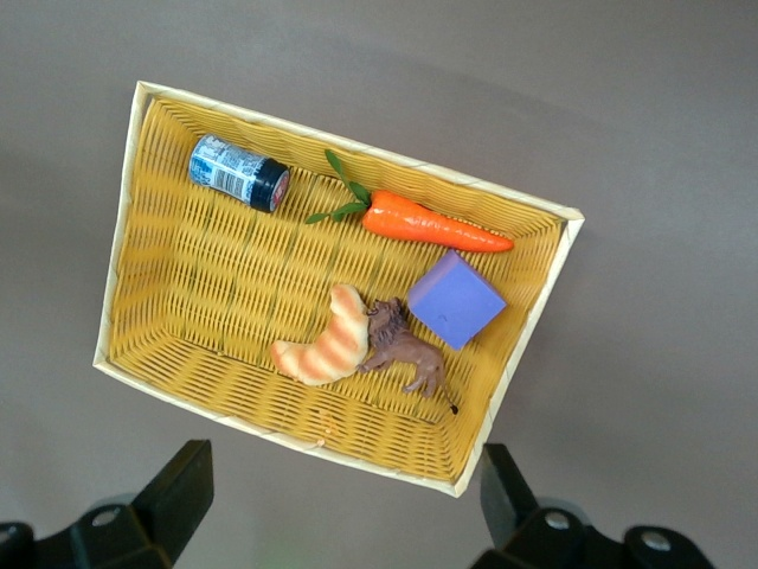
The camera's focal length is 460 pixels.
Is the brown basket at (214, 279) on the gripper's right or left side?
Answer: Left
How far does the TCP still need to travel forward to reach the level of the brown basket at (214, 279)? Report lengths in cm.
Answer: 32.4 cm
